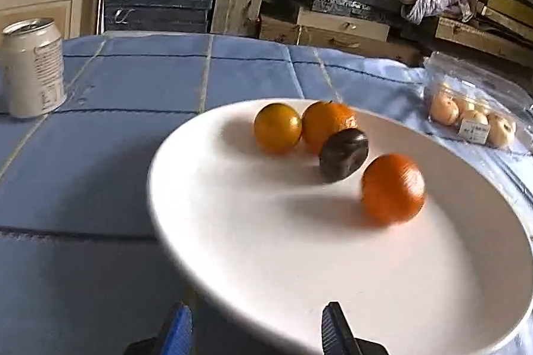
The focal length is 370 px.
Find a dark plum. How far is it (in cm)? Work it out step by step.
Position in the image: (344, 154)
Edge pixels: (319, 168), (368, 139)
Apparent span = sqrt((368 - 319)^2 + (168 - 139)^2) = 57 px
True span ≈ 4.2 cm
Depth = focal length * true span / apparent span = 370 * 4.2 / 57 = 27.3 cm
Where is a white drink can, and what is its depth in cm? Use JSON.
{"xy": [33, 69], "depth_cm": 26.3}
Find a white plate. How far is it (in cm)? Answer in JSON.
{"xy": [286, 242], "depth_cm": 22.1}
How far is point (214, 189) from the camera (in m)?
0.244
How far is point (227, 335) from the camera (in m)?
0.177
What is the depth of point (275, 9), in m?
1.216
